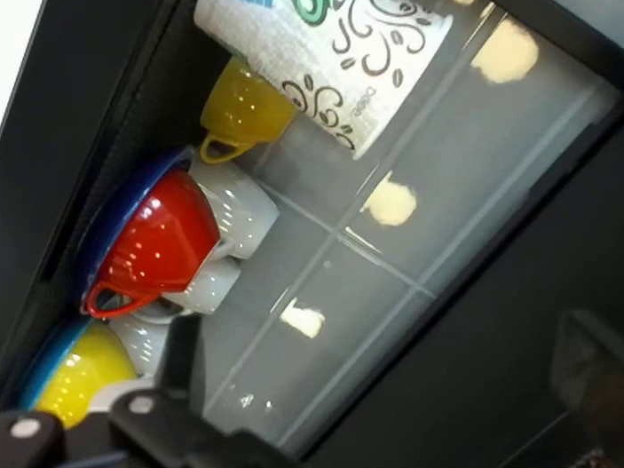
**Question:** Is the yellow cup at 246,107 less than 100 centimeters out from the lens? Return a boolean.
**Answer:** True

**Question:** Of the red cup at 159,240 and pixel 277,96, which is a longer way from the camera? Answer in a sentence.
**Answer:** The more distant is pixel 277,96.

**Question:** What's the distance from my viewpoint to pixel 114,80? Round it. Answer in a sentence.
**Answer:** Its depth is about 30 centimeters.

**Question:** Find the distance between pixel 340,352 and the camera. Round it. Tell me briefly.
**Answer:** Depth: 76 centimeters.

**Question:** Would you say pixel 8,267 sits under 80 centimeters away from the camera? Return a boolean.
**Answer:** True

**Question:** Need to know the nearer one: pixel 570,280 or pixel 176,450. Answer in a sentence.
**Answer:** Pixel 176,450 is nearer the lens.

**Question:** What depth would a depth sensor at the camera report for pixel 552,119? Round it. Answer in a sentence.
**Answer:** That's 60 centimeters.

